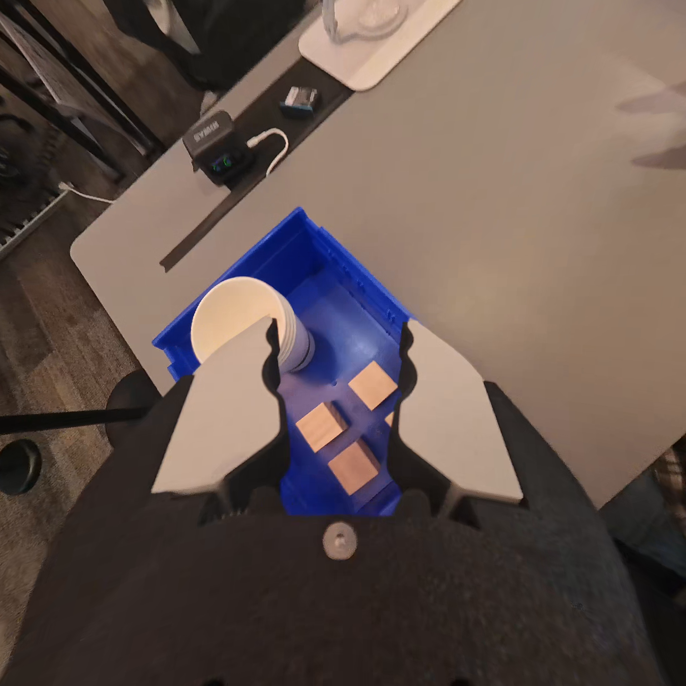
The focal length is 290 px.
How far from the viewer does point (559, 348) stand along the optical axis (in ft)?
1.051

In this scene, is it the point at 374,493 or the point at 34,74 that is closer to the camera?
the point at 374,493

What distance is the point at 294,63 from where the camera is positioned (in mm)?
461

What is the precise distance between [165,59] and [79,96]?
86.0 centimetres

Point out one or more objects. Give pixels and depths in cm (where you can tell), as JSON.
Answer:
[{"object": "blue bin", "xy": [297, 237], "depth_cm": 32.1}, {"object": "white cable", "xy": [287, 145]}]

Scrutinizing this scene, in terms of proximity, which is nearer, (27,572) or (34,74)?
(27,572)

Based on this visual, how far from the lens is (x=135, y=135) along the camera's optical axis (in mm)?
1381

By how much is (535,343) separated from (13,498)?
2.142 m

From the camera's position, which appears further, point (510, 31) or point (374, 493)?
point (510, 31)

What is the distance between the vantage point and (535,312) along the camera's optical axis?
1.086 ft

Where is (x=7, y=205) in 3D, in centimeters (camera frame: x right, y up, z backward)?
(-191.9, 78.8, -164.7)

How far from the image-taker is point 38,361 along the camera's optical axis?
1430 millimetres

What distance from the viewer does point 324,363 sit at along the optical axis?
36.7cm

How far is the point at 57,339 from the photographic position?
1.430m

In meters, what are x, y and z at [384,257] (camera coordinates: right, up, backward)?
(0.054, 0.112, -0.377)

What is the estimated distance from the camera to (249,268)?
0.312 metres

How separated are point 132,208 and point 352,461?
52.6cm

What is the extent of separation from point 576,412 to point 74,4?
3393 millimetres
